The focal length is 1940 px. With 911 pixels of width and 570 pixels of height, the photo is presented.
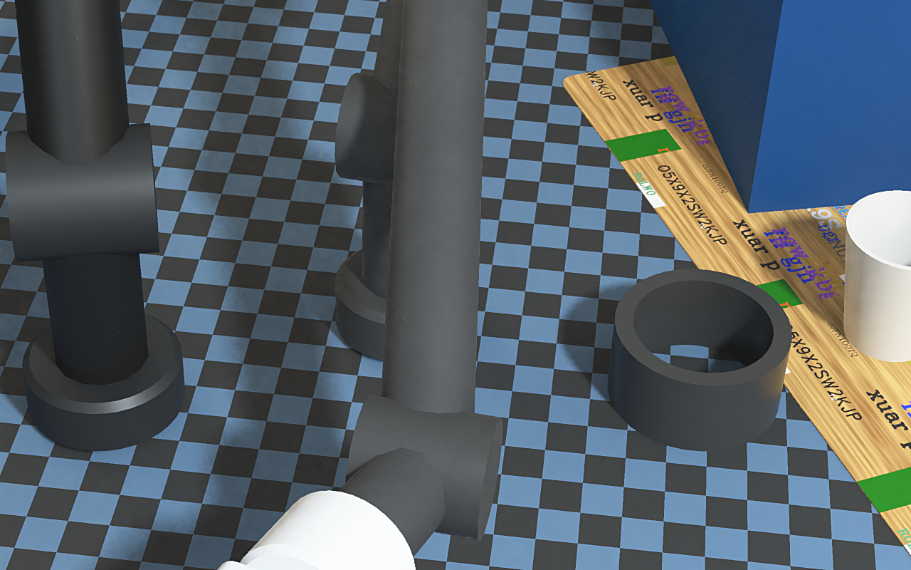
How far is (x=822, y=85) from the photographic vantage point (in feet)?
3.77

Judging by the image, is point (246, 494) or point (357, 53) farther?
point (357, 53)

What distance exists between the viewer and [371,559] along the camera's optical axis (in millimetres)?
787

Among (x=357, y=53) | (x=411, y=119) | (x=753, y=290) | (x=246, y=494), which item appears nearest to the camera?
(x=411, y=119)

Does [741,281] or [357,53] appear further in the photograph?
[357,53]

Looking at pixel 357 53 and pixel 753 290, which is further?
pixel 357 53

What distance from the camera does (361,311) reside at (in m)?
1.07

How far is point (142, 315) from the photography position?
3.325 ft

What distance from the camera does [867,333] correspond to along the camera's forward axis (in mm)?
1094

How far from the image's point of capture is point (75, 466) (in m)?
1.02

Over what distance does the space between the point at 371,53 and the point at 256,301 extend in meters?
0.27

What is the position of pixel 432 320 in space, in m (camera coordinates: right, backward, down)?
(-0.011, -0.892, 0.016)

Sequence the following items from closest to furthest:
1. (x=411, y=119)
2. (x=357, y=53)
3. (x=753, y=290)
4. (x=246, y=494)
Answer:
(x=411, y=119) < (x=246, y=494) < (x=753, y=290) < (x=357, y=53)

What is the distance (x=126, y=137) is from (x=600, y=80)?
0.45 metres

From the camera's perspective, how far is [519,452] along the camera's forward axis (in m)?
1.04

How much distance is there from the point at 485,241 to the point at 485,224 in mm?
17

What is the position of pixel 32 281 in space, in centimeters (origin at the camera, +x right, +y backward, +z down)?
(-24.7, -113.3, -0.2)

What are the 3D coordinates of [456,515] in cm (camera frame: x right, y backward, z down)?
(0.0, -85.7, 10.2)

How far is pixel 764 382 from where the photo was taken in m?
1.03

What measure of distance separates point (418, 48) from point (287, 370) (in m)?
0.22

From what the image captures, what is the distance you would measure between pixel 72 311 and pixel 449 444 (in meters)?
0.24

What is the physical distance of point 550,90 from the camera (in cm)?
130.3

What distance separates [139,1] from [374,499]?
64.7 centimetres
